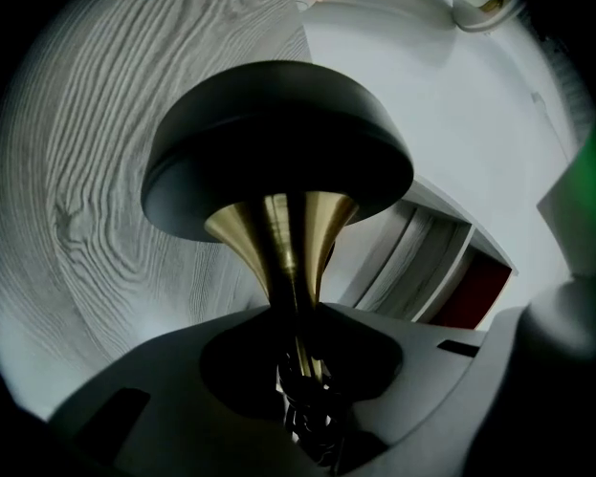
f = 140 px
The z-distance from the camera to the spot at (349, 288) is 0.353 meters.
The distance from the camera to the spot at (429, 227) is 0.272 meters.
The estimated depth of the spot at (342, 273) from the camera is 0.347 meters.
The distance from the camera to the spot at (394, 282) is 0.319 meters.
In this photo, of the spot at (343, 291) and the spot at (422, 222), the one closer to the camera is the spot at (422, 222).
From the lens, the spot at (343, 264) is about 0.341 meters away.
